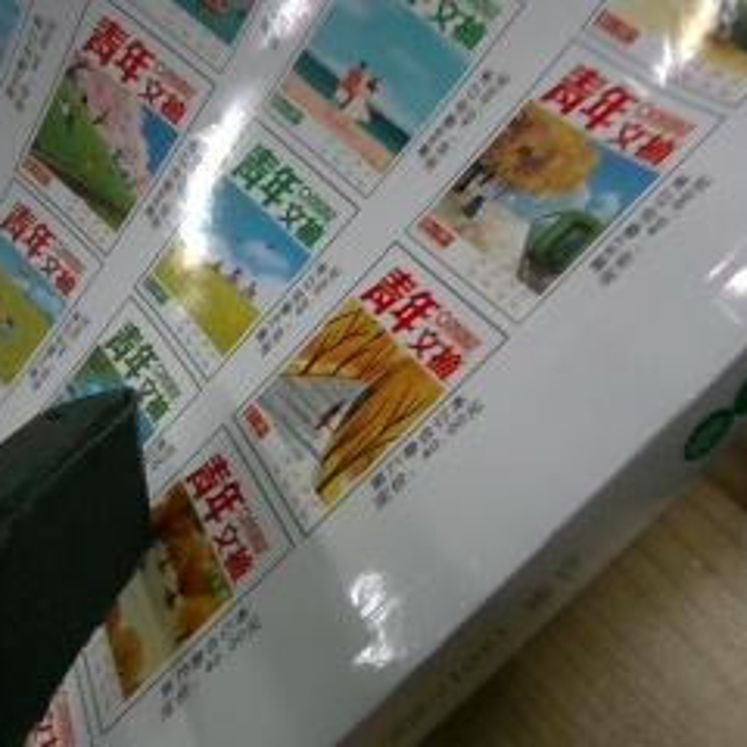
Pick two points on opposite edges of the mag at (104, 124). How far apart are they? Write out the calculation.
Real size: about 3.8 cm
Edge pixels: (54, 203), (156, 43)
Apparent size = sqrt((156 - 54)^2 + (203 - 43)^2) = 190 px
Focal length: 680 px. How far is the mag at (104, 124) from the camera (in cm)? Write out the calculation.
Distance = focal length * real size / apparent size = 680 * 3.8 / 190 = 13.6 cm
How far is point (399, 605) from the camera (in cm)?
7.9
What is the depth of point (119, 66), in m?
0.133
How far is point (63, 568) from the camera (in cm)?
7.0
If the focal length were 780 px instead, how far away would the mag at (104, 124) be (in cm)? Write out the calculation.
Distance = focal length * real size / apparent size = 780 * 3.8 / 190 = 15.6 cm
